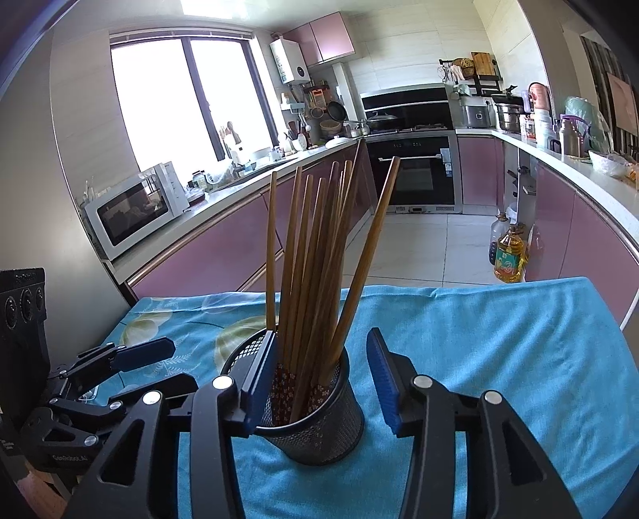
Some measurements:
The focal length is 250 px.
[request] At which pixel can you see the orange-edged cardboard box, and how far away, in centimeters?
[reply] No orange-edged cardboard box in view, so I can't say.
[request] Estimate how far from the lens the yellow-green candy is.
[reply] The camera can't see the yellow-green candy from here.
[request] From the camera's point of view, which is nearer: the dozen chopsticks or the surface at (198, 254)?
[reply] The dozen chopsticks, by the look of it.
